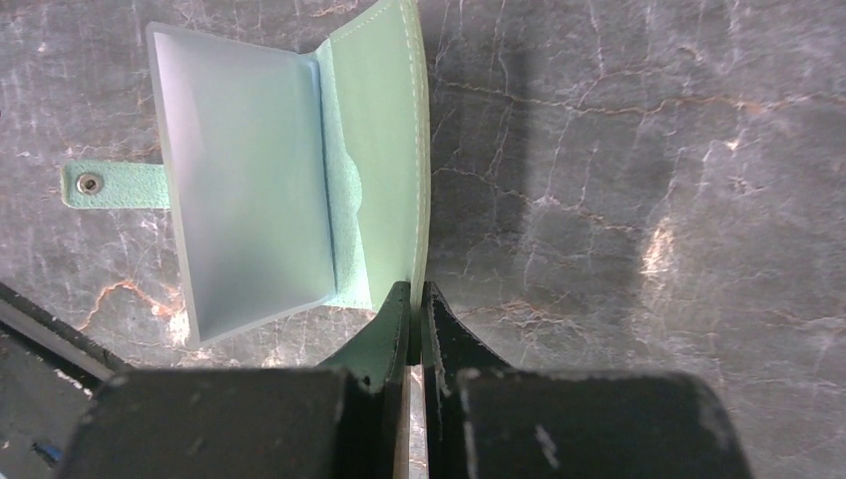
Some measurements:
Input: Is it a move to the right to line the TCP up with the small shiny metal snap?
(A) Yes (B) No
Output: B
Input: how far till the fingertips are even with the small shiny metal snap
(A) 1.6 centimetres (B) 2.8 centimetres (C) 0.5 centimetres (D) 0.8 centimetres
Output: B
